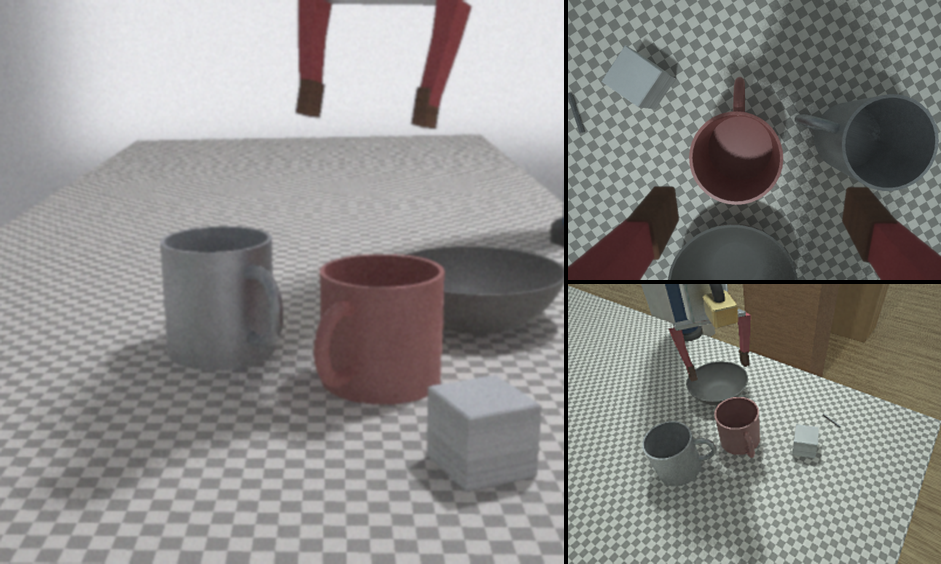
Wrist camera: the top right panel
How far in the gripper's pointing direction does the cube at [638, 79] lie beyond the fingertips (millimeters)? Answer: Roughly 149 millimeters.
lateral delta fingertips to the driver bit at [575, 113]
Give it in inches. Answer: Left by 8.8 inches.
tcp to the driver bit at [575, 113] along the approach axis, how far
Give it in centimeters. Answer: Roughly 17.7 centimeters.
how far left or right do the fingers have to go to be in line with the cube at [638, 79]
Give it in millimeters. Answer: Left by 126 millimeters.
